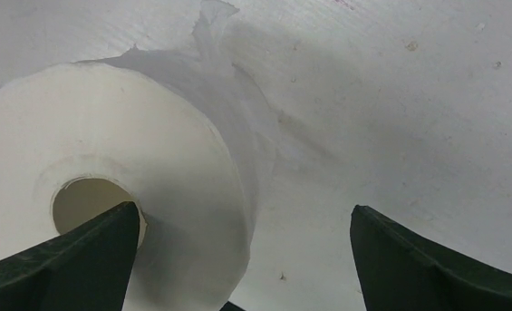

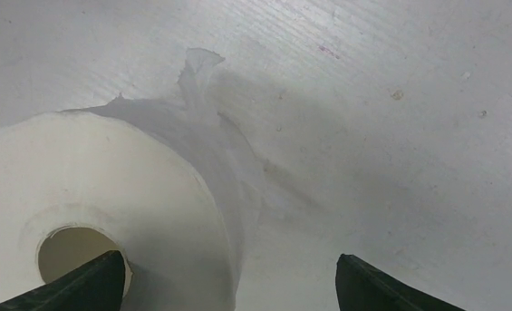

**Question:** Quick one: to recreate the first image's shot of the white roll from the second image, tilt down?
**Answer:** Yes

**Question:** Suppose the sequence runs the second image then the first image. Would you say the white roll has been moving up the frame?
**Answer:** Yes

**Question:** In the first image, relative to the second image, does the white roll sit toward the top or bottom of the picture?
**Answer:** Top

